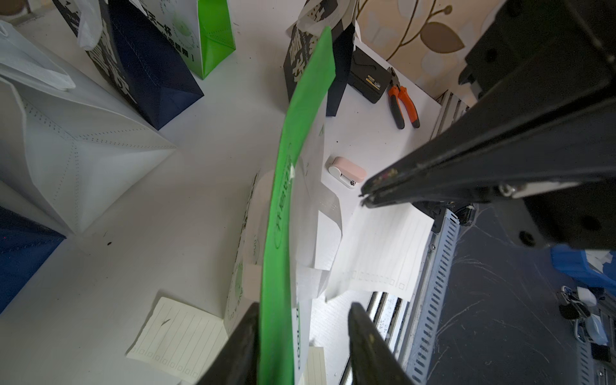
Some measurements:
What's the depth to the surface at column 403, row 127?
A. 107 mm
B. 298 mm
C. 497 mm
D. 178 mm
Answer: C
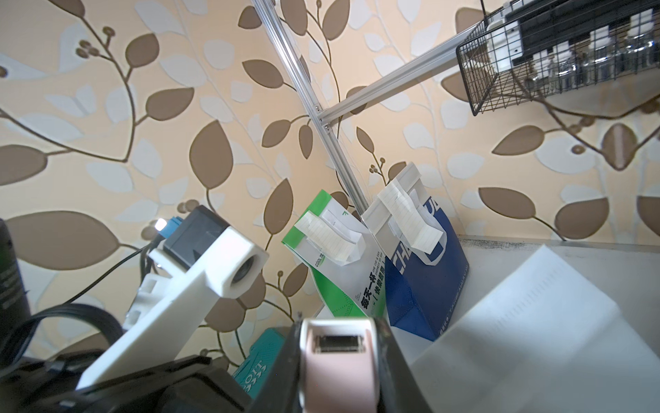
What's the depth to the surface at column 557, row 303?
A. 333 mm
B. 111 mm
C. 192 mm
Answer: B
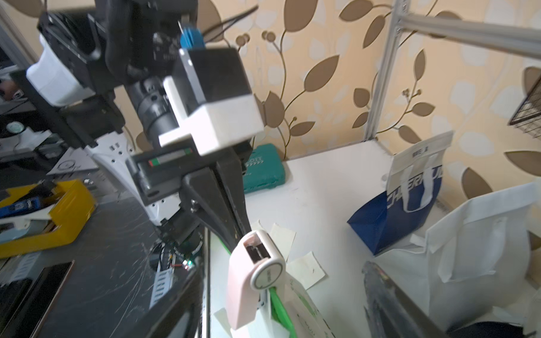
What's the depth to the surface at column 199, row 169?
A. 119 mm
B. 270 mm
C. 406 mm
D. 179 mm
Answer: D
